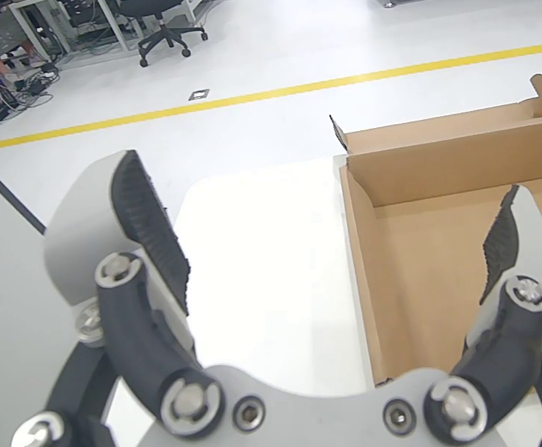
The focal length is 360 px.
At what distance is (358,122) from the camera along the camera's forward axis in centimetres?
169.6

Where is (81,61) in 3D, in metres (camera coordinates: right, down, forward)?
(-1.791, -1.519, 3.341)

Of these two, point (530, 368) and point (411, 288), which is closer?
point (530, 368)

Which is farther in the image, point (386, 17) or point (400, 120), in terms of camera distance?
point (386, 17)

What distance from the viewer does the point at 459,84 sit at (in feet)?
5.528

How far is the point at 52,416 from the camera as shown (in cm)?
7.7

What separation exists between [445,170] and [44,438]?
0.378 meters

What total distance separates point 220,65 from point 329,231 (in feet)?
8.176

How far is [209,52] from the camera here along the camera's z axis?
2.772 m

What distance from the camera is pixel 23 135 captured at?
2.539 m

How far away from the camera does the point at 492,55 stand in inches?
70.11

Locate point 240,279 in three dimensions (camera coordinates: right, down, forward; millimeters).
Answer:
(-31, 58, 393)

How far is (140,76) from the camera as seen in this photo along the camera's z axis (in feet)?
9.102

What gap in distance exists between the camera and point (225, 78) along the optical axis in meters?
2.381

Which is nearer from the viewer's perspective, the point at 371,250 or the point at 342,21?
the point at 371,250

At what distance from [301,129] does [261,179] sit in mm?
1380

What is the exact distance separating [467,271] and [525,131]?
164 mm

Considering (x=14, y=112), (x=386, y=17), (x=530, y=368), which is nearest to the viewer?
(x=530, y=368)

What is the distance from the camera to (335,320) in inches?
13.16

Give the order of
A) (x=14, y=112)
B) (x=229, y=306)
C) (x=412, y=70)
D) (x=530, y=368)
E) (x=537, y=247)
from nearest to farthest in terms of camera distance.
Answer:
(x=530, y=368)
(x=537, y=247)
(x=229, y=306)
(x=412, y=70)
(x=14, y=112)

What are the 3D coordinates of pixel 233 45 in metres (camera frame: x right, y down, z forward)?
(-0.320, -1.444, 2.770)

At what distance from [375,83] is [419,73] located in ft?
0.874

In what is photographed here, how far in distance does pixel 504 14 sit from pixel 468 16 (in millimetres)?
242
